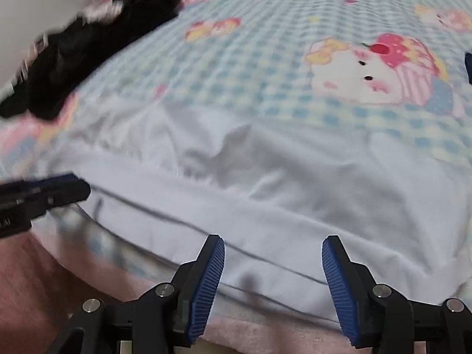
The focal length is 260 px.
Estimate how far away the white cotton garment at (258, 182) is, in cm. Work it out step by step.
Physical span ≈ 12.2 cm
Edges: (241, 300), (268, 119)
Apparent span = √((268 - 241)² + (300 - 119)²) = 183 px
Distance from the camera = focal length · physical span / apparent span = 260 · 12.2 / 183 = 17.3 cm
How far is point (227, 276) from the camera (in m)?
0.15
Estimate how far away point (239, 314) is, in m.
0.17
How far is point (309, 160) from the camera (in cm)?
15.8
